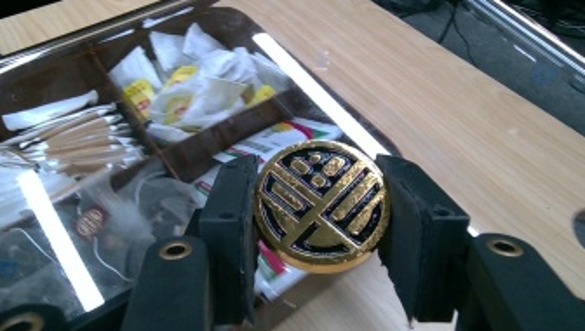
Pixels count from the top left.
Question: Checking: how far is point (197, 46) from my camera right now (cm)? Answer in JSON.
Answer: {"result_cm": 33.2}

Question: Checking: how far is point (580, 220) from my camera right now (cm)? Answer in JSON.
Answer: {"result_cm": 30.1}

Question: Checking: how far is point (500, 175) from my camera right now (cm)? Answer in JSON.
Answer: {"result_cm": 32.1}

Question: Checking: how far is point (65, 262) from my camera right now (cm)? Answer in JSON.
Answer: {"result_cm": 20.1}

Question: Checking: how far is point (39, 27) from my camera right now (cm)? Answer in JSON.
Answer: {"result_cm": 41.0}

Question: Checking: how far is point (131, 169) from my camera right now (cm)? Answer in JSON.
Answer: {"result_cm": 24.0}

